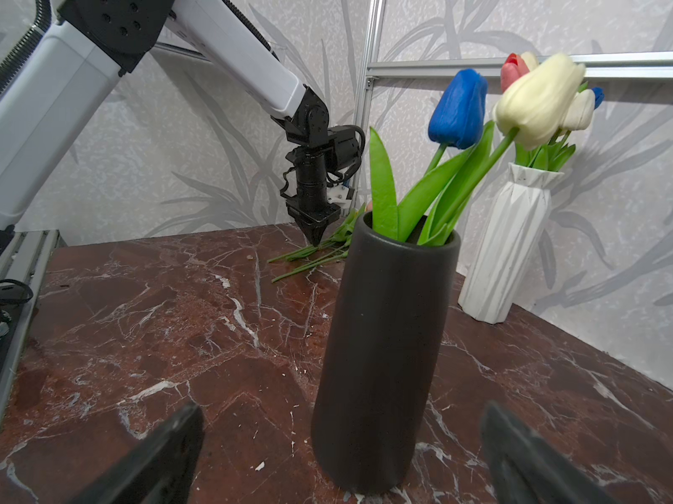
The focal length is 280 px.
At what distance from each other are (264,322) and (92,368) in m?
0.194

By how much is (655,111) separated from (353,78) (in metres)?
0.647

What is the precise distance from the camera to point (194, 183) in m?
0.687

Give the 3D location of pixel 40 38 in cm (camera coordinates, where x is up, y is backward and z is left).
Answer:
(17.9, -25.7, 26.5)

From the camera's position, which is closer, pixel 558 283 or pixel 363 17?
pixel 558 283

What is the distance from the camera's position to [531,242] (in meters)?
0.425

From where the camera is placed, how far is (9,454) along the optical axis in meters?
0.234

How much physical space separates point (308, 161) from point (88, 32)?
0.293m

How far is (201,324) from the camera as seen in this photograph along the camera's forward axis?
1.295 feet

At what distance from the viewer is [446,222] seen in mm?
182

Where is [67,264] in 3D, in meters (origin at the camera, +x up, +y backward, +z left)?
(-0.020, -0.479, 0.451)

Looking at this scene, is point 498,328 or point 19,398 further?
point 498,328

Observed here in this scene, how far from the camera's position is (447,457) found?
27.8 cm

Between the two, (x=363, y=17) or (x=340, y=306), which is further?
(x=363, y=17)

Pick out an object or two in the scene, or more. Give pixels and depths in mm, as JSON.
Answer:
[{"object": "black vase", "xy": [382, 349], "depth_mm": 187}]

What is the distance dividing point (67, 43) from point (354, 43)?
69.9 centimetres

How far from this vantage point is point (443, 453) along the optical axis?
28.1cm

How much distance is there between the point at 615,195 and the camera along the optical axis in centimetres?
45.7
